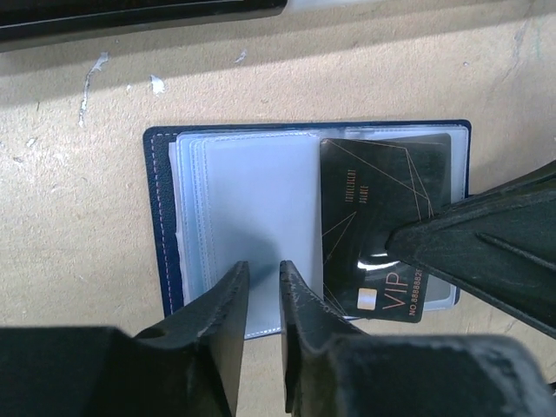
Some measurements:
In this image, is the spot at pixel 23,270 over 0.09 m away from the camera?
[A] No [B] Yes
[B] Yes
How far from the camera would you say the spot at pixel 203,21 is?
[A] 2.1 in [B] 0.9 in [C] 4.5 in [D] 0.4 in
[C] 4.5 in
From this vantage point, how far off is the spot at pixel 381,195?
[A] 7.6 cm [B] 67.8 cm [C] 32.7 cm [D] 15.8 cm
[D] 15.8 cm
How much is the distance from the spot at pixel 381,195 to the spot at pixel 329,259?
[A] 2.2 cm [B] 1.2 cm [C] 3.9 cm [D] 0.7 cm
[C] 3.9 cm
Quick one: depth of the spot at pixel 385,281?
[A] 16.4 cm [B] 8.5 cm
[A] 16.4 cm
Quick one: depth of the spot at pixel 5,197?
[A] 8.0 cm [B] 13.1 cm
[B] 13.1 cm
